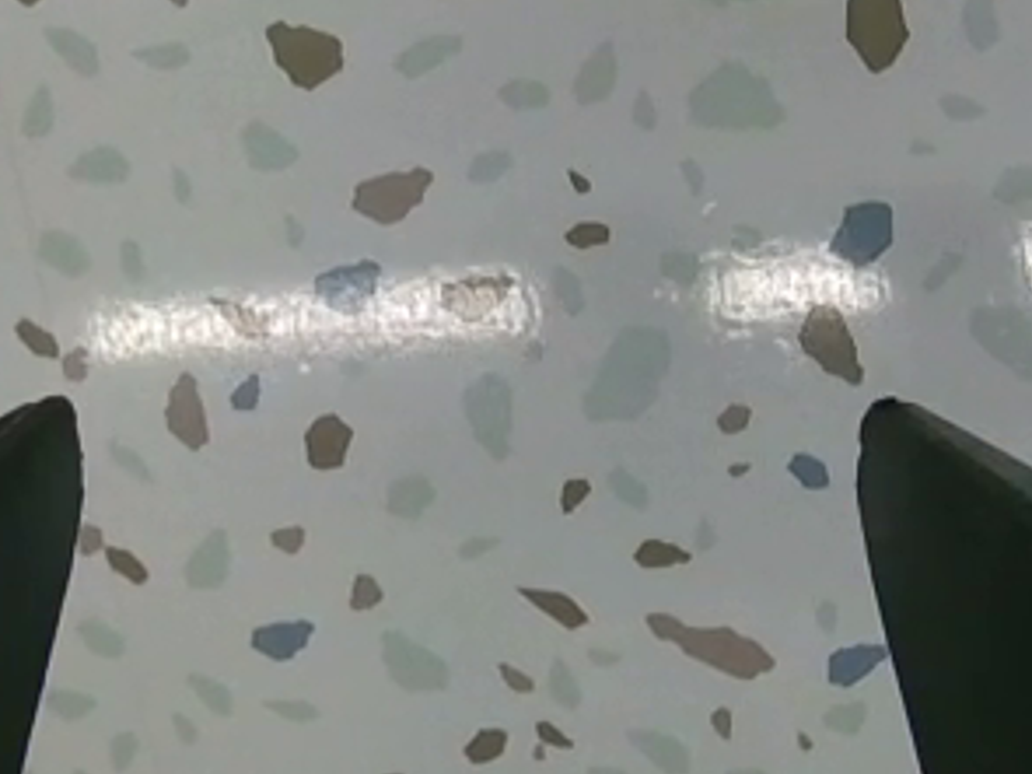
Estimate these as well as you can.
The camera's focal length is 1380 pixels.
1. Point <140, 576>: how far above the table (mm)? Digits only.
0
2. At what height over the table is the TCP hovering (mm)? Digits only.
167
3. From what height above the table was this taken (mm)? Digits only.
299
